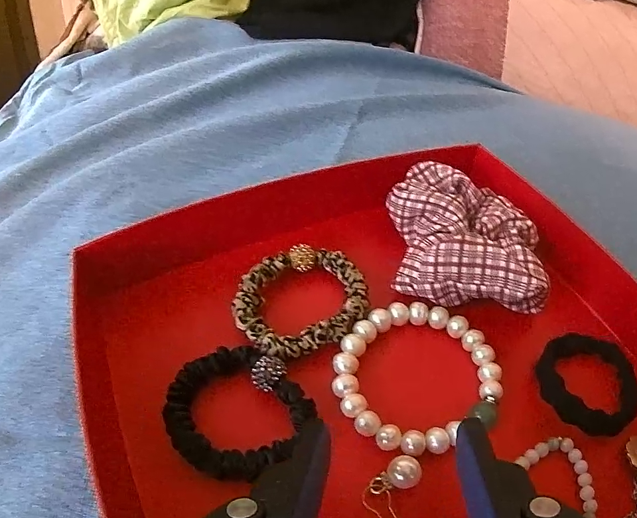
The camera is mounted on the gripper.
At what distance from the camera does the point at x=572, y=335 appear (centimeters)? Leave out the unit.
16
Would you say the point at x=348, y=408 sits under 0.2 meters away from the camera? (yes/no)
yes
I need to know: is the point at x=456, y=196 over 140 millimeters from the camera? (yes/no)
yes
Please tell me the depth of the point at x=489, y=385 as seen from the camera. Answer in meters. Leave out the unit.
0.14
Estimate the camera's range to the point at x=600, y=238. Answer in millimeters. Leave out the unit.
223
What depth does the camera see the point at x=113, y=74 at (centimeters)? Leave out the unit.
41
